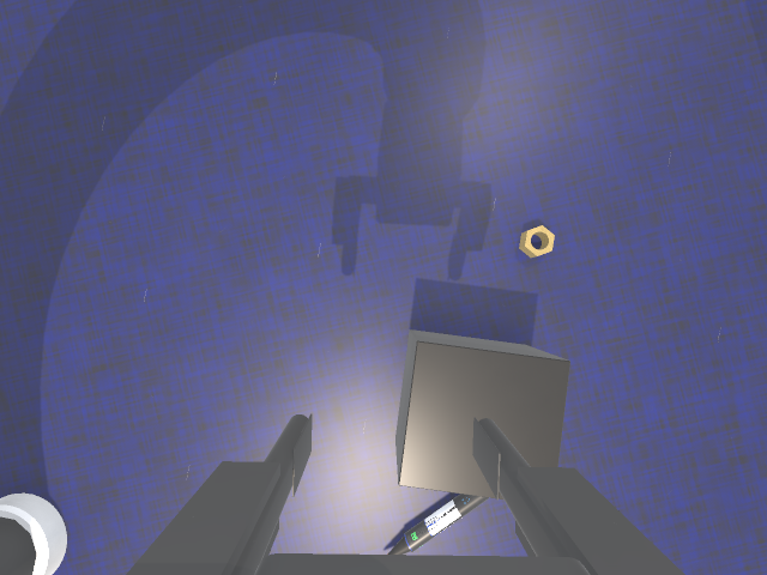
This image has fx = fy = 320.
How much farther forward along the tool axis is the box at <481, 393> than the fingertips? About 6.8 centimeters
Find which of the marker and the nut is closer to the robot's fingertips. The marker
does the spot at <524, 2> fall within 20 centimeters of gripper tips No
From the wrist camera view, how far is the spot at <675, 536> from the fingertips? About 34.8 centimeters
How far away from the fingertips is the spot at <349, 164>? About 25.0 centimeters
How far do I need to slide sideways to line up with the box? 6.8 centimeters to the right
